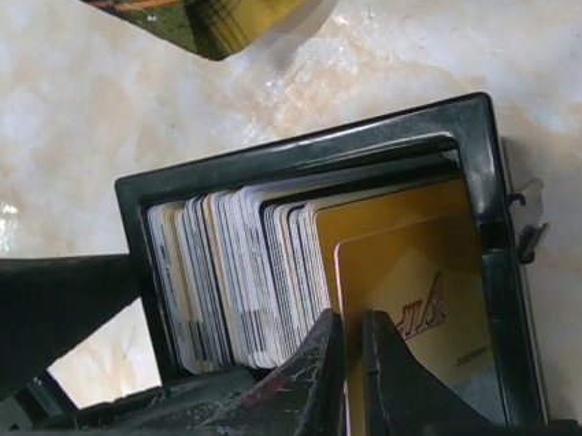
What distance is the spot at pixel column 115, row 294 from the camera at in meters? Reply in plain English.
Around 0.230 m.
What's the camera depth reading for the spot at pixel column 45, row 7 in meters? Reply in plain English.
Somewhere near 0.304 m.
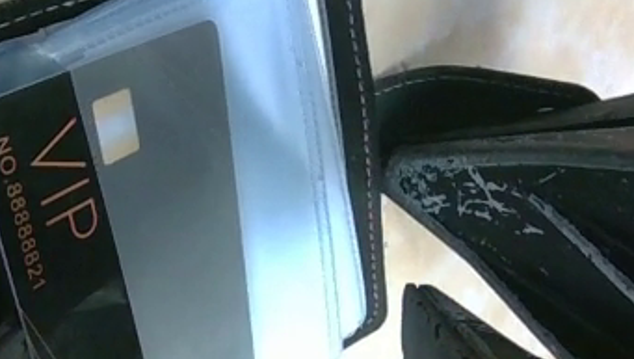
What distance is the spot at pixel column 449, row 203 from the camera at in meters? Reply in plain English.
Around 0.180 m.
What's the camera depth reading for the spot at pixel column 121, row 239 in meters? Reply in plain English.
Somewhere near 0.137 m.
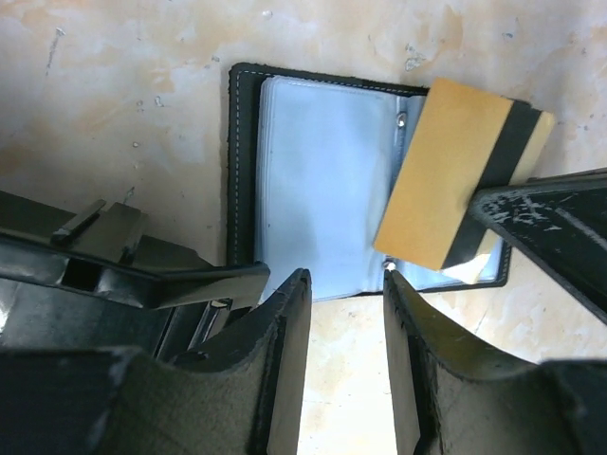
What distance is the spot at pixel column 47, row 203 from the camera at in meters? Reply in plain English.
Around 0.166 m.
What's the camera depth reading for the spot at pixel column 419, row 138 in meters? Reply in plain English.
Somewhere near 0.184 m.
